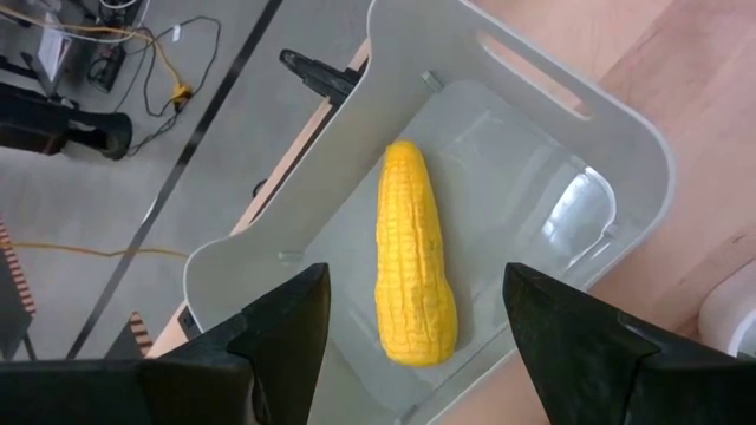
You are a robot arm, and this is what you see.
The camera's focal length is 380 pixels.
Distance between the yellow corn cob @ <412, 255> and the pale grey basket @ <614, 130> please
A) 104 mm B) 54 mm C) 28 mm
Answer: A
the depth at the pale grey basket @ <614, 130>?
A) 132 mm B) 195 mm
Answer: A
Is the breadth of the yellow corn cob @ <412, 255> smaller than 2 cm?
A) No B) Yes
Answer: A
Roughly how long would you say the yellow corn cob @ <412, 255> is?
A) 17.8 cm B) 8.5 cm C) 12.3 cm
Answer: C
